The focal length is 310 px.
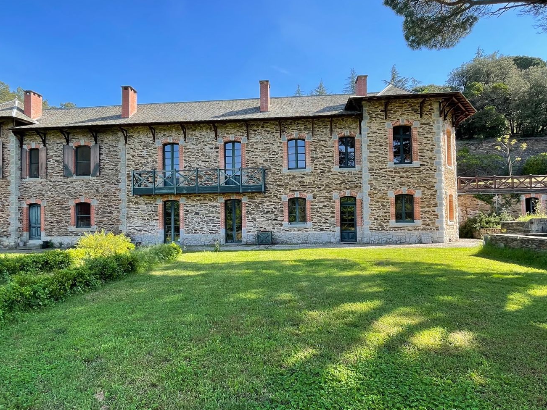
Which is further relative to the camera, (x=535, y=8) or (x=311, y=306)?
(x=535, y=8)

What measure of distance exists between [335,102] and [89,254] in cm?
1312

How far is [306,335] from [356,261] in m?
4.99

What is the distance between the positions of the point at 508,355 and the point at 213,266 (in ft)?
20.2

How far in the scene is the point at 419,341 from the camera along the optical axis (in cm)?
312

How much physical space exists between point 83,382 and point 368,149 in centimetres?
1335

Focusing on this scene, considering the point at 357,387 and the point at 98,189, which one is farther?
the point at 98,189

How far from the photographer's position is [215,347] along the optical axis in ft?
10.2

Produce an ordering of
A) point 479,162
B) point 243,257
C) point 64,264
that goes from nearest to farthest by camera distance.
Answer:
point 64,264
point 243,257
point 479,162

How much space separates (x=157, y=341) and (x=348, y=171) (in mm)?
12143

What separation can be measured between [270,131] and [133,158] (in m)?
6.78

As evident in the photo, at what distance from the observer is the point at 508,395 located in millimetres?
2226

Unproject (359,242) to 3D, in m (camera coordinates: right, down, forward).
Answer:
(3.82, 1.69, 13.64)

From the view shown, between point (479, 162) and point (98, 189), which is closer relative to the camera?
point (98, 189)

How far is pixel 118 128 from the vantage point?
15031 millimetres

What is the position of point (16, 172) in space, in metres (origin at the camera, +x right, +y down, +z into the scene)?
(-12.54, -1.54, 15.27)

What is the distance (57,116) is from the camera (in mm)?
16624

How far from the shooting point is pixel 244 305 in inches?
175

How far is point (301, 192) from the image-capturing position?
1429 centimetres

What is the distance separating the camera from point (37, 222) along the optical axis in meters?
15.4

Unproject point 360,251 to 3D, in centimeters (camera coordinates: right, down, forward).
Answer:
(285, 155, 1013)

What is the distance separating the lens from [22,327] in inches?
150

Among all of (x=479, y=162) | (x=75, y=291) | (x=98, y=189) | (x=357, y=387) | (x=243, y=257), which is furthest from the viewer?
(x=479, y=162)
